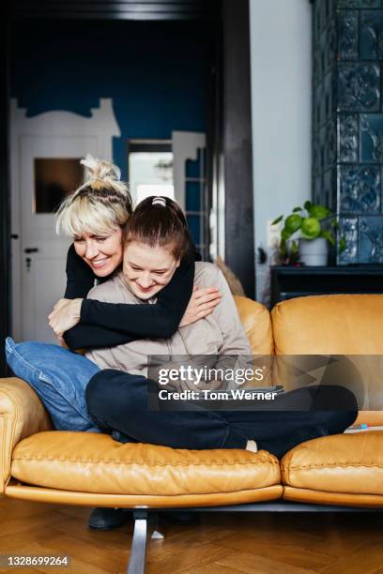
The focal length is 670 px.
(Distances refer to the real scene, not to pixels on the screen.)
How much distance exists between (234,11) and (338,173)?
120 centimetres

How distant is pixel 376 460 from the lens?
64.0 inches

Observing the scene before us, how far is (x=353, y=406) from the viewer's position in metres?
1.92

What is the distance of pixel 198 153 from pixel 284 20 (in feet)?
7.83

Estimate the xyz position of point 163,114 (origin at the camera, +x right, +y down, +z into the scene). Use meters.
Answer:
(-0.27, -1.66, 6.45)

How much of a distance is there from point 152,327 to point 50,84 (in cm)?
499

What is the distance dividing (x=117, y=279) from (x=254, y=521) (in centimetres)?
86

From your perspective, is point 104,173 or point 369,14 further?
point 369,14

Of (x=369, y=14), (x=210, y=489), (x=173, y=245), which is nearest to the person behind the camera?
(x=210, y=489)

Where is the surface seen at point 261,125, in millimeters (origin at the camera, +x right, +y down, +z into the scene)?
(403, -934, 3869)

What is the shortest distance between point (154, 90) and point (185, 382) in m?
5.03

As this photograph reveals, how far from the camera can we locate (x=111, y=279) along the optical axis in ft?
6.89

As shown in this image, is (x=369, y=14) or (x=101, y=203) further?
(x=369, y=14)

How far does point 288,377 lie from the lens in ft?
7.18

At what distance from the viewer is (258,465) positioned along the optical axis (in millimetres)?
1632

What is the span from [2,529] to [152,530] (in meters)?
0.45

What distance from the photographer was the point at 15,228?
6.21 m

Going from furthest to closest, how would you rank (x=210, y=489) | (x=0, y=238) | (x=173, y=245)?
1. (x=0, y=238)
2. (x=173, y=245)
3. (x=210, y=489)

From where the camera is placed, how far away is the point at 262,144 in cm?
387

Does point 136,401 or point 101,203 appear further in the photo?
point 101,203

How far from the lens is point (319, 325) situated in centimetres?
225

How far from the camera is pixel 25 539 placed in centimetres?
190

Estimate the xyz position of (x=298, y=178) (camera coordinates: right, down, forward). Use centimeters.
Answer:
(62, -63, 390)
